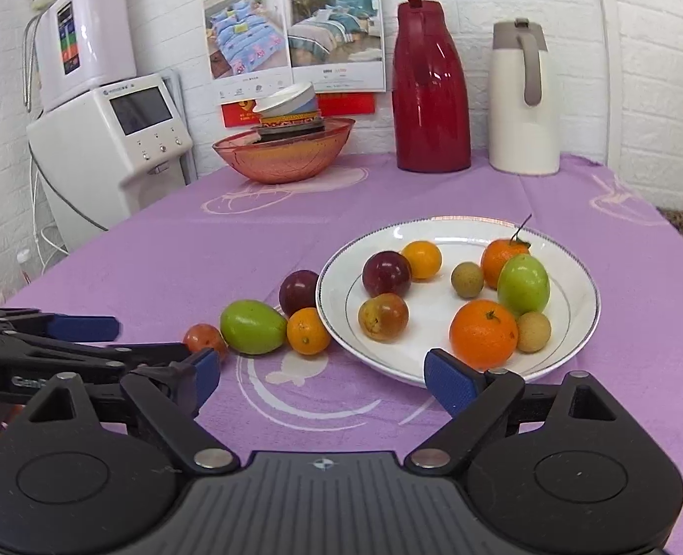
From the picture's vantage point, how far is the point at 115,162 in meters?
0.642

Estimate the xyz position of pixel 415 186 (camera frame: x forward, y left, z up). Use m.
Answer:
(0.523, -0.110, 0.133)

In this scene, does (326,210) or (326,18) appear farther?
(326,18)

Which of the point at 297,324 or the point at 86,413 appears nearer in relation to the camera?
the point at 86,413

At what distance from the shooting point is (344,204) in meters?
0.488

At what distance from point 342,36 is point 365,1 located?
8.4cm

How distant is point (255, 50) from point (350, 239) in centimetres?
53.2

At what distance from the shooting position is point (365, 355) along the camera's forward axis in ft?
0.646

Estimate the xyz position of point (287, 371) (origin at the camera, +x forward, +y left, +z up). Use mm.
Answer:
(233, 34, -61)

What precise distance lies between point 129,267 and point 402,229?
1.079 ft

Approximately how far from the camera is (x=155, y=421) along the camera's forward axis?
64mm

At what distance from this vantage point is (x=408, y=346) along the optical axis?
23.0cm

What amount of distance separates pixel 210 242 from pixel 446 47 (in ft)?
1.520

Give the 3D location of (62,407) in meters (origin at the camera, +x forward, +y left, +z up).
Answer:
(0.067, 0.067, -0.033)

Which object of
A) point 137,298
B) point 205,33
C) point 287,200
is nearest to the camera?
point 137,298

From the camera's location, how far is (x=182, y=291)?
1.104ft

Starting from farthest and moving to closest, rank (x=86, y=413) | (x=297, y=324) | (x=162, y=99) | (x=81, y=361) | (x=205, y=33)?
(x=162, y=99)
(x=205, y=33)
(x=297, y=324)
(x=81, y=361)
(x=86, y=413)

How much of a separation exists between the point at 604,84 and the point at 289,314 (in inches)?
27.31

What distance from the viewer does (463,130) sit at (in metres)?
0.557

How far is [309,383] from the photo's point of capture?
22.2 centimetres

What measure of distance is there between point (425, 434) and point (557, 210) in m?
0.350

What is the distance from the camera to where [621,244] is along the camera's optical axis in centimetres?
30.7
